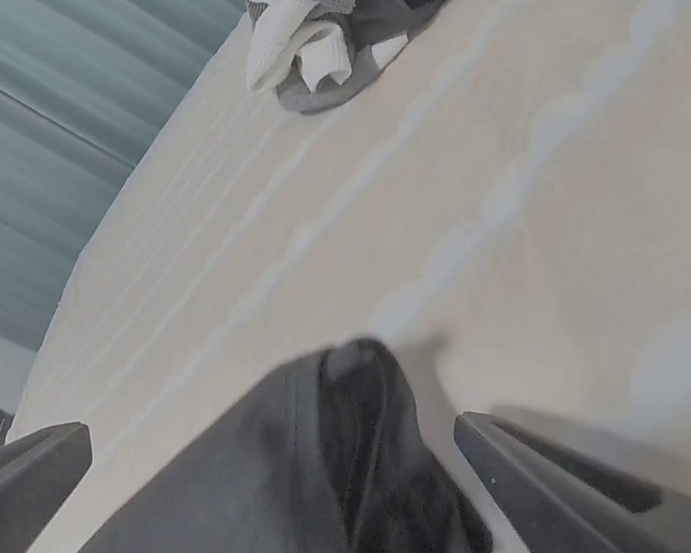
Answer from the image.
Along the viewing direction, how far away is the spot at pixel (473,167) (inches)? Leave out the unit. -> 5.8
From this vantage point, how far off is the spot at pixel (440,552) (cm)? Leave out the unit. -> 9.2
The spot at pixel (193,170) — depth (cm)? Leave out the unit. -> 48.6
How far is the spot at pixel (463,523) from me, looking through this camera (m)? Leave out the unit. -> 0.097
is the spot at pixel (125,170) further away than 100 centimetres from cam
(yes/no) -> yes
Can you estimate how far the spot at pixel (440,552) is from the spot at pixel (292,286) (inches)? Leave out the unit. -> 5.4
